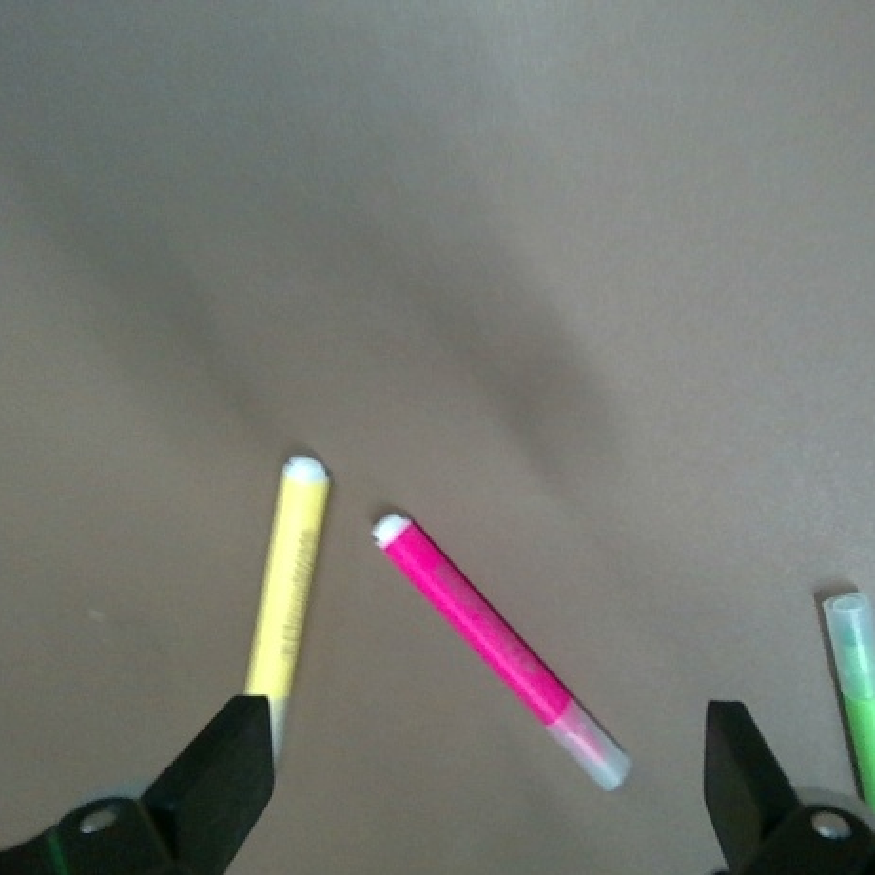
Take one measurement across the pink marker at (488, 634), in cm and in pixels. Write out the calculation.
Actual size ≈ 13.6 cm
Opposite edges: (384, 520), (622, 781)
Size in pixels = √((622 − 384)² + (781 − 520)²) = 353 px
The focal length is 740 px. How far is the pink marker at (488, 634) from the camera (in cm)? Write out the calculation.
Distance = focal length × actual size / size in pixels = 740 × 13.6 / 353 = 28.5 cm
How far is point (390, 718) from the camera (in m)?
0.29
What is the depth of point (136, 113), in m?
0.25
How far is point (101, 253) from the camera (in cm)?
26.6
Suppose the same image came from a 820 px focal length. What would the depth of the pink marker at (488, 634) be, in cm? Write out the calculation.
Distance = focal length × actual size / size in pixels = 820 × 13.6 / 353 = 31.6 cm
